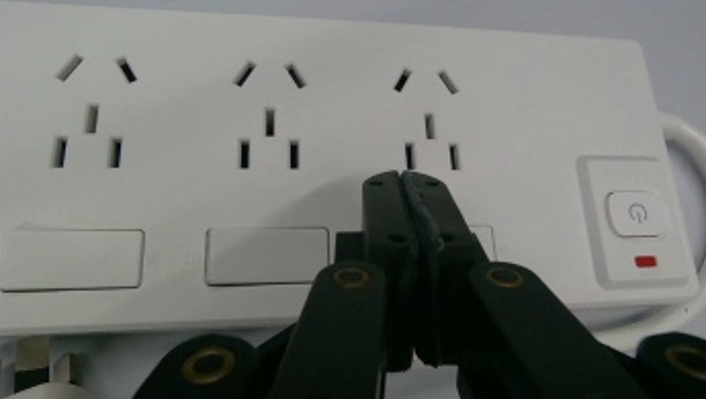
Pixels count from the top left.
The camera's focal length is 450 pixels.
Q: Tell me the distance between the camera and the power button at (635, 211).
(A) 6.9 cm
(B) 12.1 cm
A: B
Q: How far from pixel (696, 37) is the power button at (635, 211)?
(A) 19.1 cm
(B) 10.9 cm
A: B
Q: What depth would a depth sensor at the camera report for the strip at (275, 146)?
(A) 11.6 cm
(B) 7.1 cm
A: A
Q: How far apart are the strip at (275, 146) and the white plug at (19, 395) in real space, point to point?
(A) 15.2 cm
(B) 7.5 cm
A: B
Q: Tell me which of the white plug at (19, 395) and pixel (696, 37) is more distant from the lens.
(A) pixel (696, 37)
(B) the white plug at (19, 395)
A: A
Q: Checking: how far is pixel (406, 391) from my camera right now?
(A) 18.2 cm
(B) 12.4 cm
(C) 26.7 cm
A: B
